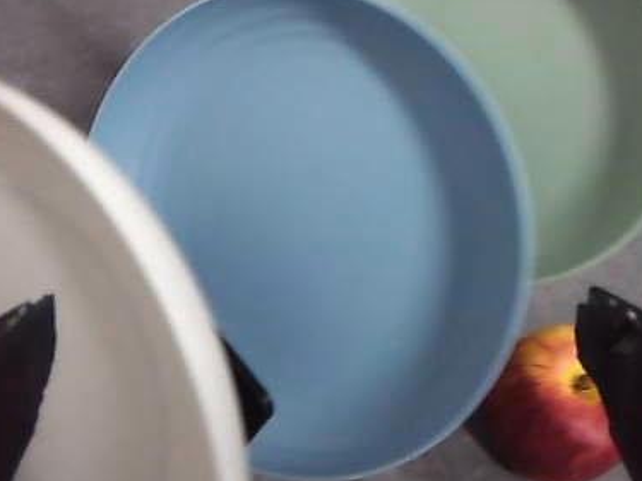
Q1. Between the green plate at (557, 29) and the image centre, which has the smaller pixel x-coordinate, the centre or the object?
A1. the centre

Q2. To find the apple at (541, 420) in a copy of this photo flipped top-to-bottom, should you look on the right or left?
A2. right

